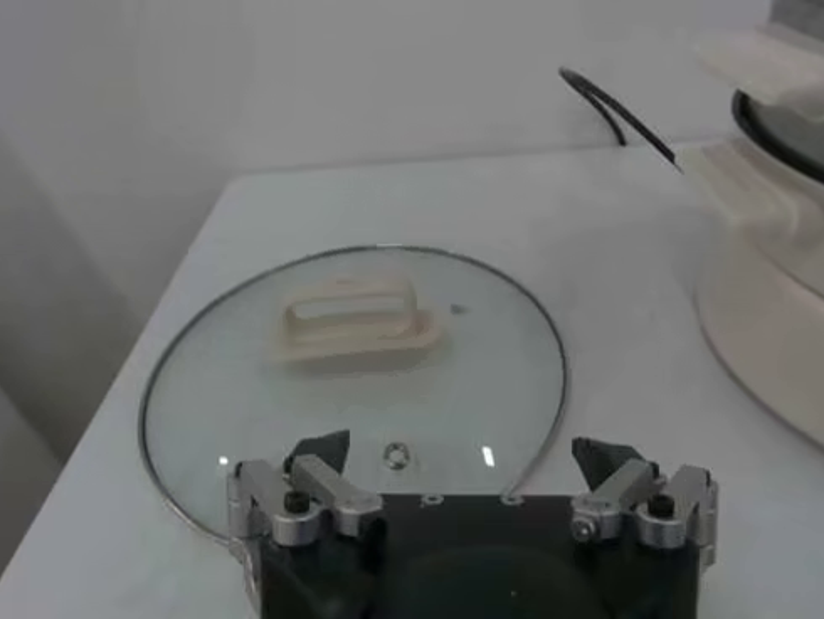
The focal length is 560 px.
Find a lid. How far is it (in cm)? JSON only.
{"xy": [387, 342], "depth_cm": 35.1}
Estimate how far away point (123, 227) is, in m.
0.661
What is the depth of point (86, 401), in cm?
83.0
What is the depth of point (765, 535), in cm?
27.7
